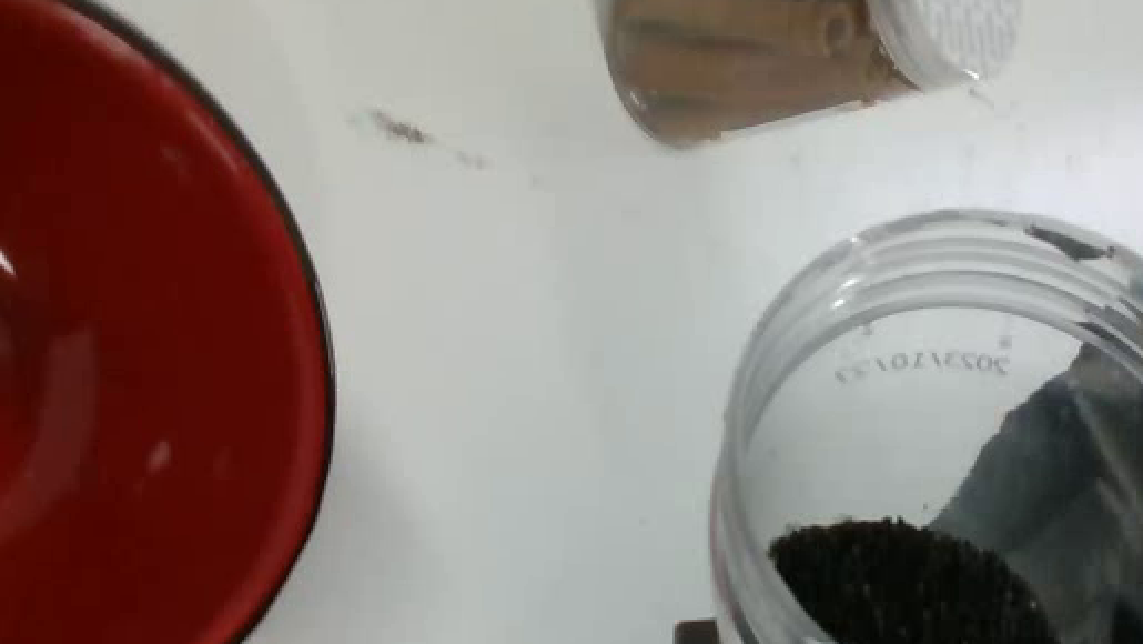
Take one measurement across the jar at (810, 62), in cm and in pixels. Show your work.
Real size ≈ 12.8 cm
Opposite edges: (611, 62), (1004, 62)
Size in the image = 1004 - 611 = 393 px
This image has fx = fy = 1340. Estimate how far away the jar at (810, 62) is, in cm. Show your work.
Depth = focal length · real size / size in the image = 1340 · 12.8 / 393 = 43.6 cm
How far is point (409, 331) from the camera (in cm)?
38.7
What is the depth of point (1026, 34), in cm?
65.6
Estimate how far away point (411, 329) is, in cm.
38.7
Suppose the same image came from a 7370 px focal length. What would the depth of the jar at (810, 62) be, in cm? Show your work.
Depth = focal length · real size / size in the image = 7370 · 12.8 / 393 = 240.0 cm
